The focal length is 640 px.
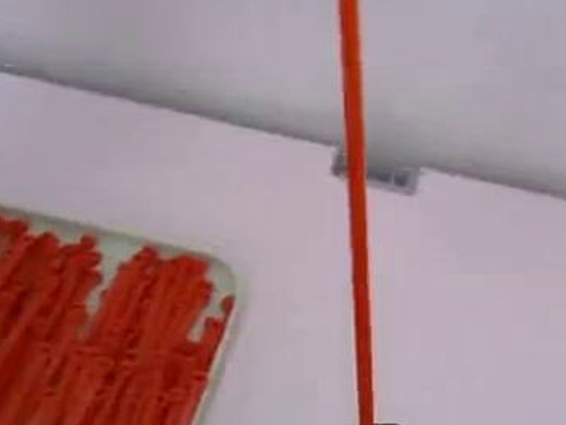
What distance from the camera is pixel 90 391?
359mm

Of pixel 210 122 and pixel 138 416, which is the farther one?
pixel 210 122

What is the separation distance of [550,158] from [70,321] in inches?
13.90

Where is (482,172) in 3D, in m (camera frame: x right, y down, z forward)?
(0.160, -0.032, 0.496)

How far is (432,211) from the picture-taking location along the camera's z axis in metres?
0.459

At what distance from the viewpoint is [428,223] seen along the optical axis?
0.452 meters

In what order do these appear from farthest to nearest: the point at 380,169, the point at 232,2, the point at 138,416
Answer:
1. the point at 380,169
2. the point at 232,2
3. the point at 138,416

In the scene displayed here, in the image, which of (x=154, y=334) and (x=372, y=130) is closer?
(x=154, y=334)

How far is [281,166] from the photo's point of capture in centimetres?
48.4

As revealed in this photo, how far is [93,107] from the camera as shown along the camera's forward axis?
0.517 meters

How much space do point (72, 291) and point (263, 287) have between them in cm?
11.5

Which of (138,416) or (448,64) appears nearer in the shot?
(138,416)

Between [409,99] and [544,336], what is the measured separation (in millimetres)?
195

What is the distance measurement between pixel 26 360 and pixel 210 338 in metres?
0.100

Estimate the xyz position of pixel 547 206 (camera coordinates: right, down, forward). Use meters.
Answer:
(0.201, -0.005, 0.464)

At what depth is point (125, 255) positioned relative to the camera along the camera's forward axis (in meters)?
0.428

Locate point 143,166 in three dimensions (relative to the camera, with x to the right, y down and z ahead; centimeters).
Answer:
(-10.0, -3.3, 48.0)

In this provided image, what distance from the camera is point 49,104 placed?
20.40 inches

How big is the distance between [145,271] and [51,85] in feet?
0.674

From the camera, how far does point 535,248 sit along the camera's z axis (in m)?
0.438

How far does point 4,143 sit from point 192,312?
20.5 cm

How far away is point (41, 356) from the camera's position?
37.4 cm

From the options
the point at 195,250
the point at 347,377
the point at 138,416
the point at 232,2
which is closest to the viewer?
the point at 138,416
